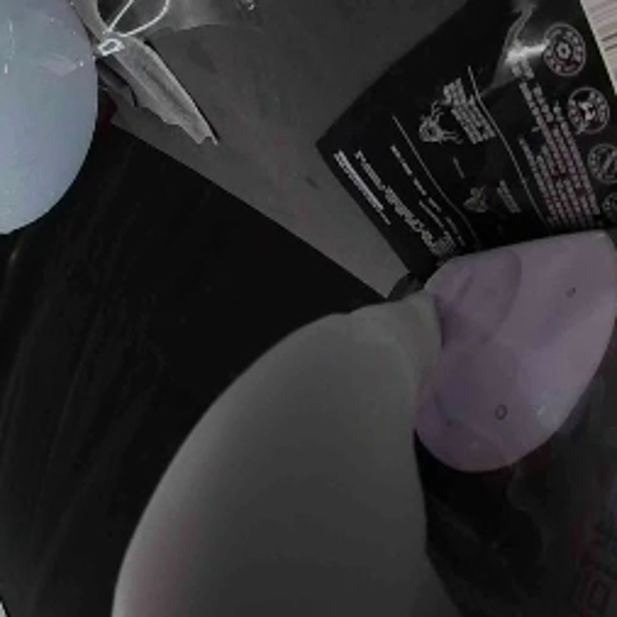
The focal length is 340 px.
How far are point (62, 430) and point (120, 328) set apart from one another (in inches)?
14.50

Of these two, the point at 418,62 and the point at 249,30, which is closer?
the point at 418,62

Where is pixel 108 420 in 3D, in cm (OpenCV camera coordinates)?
(-57.2, 23.5, 82.3)

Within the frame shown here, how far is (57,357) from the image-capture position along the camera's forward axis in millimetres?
951

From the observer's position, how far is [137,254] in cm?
91.6

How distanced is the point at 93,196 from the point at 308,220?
1.102 meters

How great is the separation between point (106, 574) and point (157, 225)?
0.829 m

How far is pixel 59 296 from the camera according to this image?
1006 millimetres

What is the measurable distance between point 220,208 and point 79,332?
574 mm

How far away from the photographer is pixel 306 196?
27.1cm

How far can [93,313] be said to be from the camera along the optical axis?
0.928m

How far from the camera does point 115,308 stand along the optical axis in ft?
2.949

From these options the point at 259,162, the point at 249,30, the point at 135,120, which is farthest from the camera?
the point at 135,120

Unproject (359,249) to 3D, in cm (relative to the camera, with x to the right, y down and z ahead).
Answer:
(4.4, -4.1, 28.3)

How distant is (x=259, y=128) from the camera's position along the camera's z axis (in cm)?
22.4

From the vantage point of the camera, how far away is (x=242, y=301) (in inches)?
30.26

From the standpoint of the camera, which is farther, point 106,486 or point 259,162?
point 106,486

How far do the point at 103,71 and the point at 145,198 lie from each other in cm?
71.0

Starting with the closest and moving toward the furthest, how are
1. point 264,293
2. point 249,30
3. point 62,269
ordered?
point 249,30 → point 264,293 → point 62,269

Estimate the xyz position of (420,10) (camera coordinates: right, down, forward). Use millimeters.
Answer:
(30, -71, 81)

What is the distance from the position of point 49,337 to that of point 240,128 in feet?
3.782

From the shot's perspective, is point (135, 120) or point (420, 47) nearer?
point (420, 47)

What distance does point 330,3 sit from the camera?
101 millimetres
